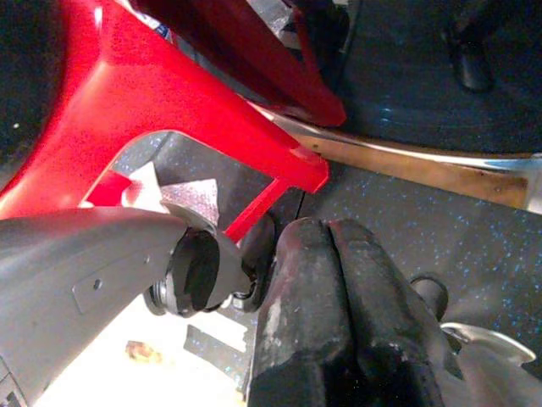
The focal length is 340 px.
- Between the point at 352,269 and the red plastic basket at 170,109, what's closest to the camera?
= point at 352,269
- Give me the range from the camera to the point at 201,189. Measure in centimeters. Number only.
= 71
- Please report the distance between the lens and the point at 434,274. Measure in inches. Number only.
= 23
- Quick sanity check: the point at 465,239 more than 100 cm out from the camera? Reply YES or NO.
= NO
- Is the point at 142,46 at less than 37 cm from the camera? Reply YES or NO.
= YES
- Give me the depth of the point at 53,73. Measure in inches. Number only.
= 9
